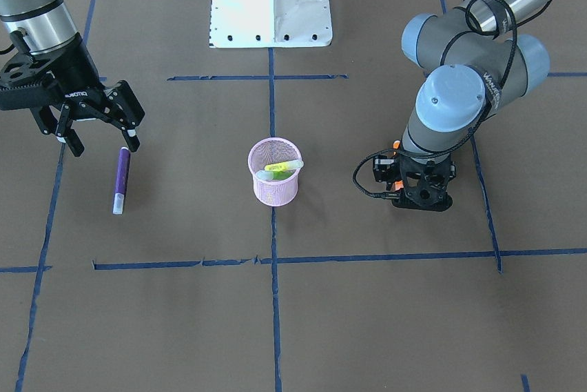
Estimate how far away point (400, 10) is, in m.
1.086
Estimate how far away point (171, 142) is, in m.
0.923
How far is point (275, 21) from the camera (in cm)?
101.4
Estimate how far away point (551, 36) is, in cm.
107.0
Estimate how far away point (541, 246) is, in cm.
86.9
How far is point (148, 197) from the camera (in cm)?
87.6
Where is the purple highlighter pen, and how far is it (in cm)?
(122, 171), 88.1 cm
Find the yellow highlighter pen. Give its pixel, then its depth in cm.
(280, 167), 83.6 cm
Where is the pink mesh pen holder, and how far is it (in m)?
(266, 152), 0.857 m
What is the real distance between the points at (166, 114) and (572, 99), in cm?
85.0
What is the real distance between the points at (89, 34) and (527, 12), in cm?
85.6
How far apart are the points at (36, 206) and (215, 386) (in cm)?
45.8
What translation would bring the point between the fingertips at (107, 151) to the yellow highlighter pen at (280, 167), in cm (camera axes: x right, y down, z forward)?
25.3, 1.5, 12.1
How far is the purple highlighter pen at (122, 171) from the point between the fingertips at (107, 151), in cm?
17.2
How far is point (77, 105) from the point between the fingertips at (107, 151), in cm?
8.6
